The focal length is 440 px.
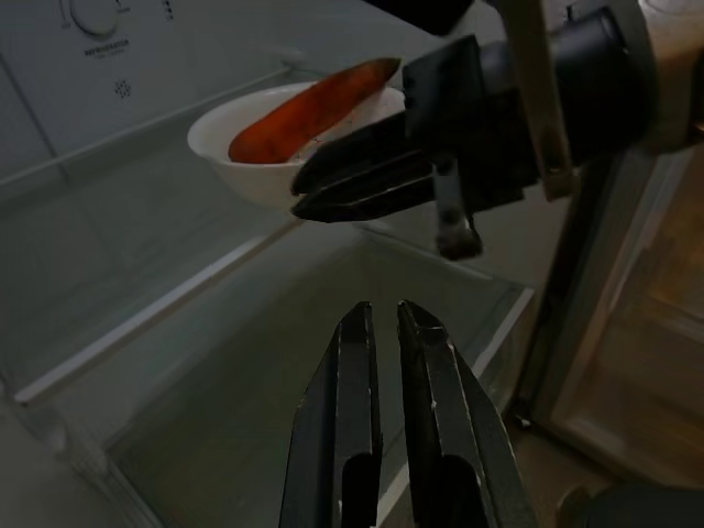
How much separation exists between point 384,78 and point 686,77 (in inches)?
9.01

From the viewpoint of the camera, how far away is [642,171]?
40.0 cm

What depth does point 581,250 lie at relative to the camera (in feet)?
1.590

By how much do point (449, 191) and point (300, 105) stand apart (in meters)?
0.201

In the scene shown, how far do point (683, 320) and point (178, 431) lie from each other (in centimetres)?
53.0

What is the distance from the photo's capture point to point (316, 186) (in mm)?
206

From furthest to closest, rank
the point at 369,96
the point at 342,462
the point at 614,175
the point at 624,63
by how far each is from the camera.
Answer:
the point at 614,175 → the point at 369,96 → the point at 624,63 → the point at 342,462

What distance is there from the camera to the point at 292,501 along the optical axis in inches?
2.48

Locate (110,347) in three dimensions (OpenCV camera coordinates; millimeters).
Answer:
(-138, 46, 250)

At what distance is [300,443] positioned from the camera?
71 millimetres

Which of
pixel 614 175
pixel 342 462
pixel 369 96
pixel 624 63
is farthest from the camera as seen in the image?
pixel 614 175

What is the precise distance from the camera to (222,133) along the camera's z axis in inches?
13.39

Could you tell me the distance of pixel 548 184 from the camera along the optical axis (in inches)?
6.17

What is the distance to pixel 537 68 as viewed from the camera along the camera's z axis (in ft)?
0.433

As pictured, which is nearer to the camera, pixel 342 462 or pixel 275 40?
pixel 342 462

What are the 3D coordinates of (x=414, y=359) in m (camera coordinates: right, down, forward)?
(0.011, 0.018, 0.085)

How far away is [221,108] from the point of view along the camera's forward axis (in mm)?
346

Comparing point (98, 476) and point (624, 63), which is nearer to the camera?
point (624, 63)

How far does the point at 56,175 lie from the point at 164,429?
271 mm

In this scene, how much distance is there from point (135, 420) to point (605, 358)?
531 mm

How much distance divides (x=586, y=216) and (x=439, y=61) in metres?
0.364

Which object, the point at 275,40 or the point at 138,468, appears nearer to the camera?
the point at 138,468

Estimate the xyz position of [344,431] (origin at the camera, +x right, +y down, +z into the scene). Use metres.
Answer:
(-0.001, 0.025, 0.068)
